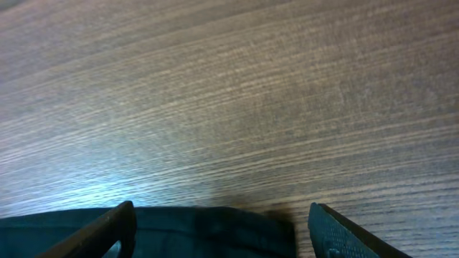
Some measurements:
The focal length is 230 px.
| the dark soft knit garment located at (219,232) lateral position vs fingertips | left: 0.4 cm |
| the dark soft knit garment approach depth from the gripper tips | 1.4 cm |
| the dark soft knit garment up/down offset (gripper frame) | down: 2.7 cm |
